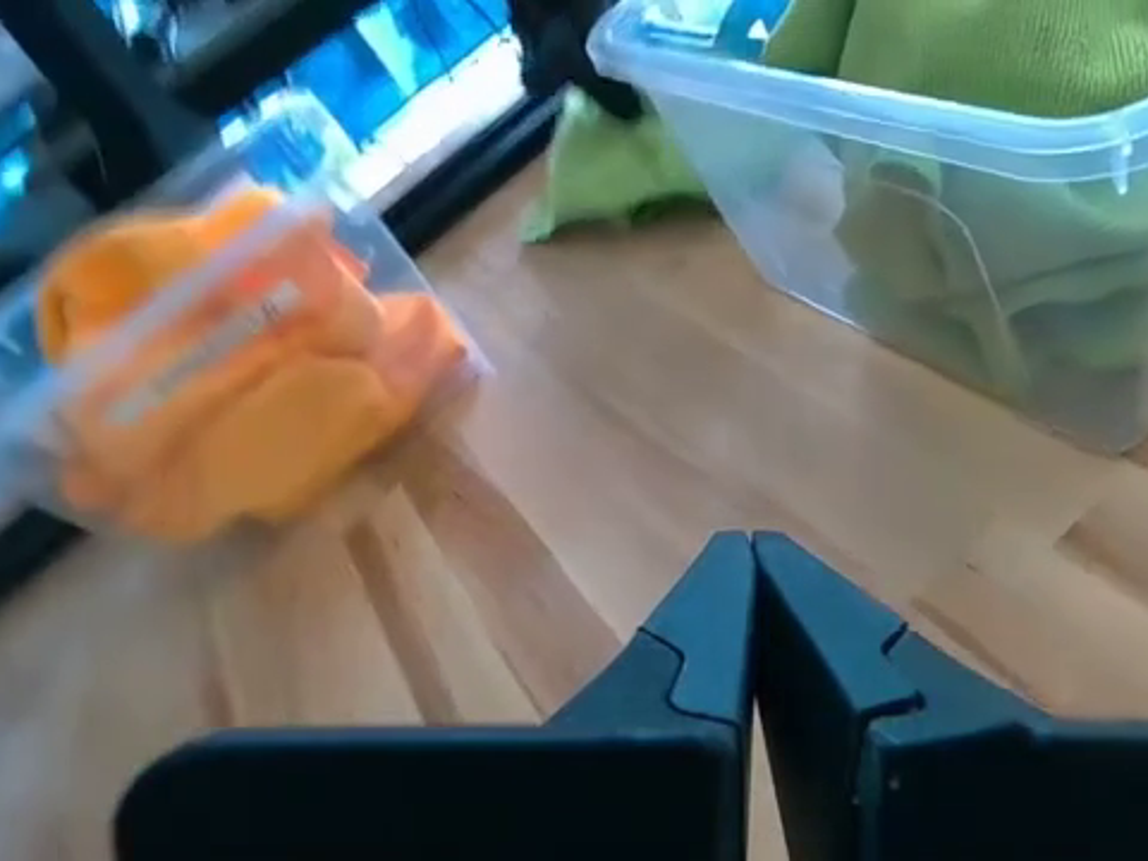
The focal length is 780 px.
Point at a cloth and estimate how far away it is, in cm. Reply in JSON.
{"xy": [221, 414], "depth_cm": 40.8}
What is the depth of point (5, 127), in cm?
108.8
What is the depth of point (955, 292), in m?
0.274
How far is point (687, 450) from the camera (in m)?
0.368
